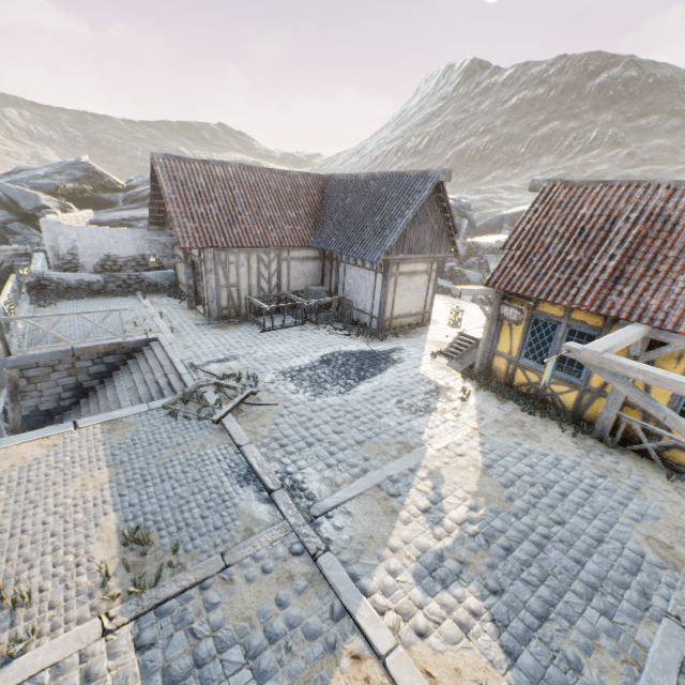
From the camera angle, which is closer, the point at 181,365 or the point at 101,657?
the point at 101,657

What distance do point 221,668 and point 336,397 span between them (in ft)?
19.3

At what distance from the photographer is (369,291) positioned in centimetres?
1379

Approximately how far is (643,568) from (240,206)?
605 inches

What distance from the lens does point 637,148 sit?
220ft

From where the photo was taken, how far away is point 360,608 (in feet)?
14.3

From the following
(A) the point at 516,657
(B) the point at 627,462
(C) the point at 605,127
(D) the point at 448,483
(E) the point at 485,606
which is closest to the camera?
(A) the point at 516,657

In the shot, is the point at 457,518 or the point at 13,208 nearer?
the point at 457,518

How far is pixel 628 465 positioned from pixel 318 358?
831 centimetres

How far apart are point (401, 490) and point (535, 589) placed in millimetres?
2321

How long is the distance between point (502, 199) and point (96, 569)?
67.0 m

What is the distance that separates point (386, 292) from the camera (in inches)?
514

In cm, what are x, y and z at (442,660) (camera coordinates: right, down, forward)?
(116, 368, 396)

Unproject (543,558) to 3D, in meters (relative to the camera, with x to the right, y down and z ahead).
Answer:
(3.07, 3.30, 5.25)

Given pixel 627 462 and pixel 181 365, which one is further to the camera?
pixel 181 365

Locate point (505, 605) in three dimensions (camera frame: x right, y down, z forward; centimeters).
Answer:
(218, 351, 457)

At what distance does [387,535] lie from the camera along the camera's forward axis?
542 centimetres

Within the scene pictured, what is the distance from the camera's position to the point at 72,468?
6.28 metres

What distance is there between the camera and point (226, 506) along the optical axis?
5.74m

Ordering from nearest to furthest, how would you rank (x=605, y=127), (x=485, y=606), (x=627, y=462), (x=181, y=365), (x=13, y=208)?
(x=485, y=606)
(x=627, y=462)
(x=181, y=365)
(x=13, y=208)
(x=605, y=127)

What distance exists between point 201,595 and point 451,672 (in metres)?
3.13

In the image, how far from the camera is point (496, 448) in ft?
25.0

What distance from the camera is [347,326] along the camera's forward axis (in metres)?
14.0
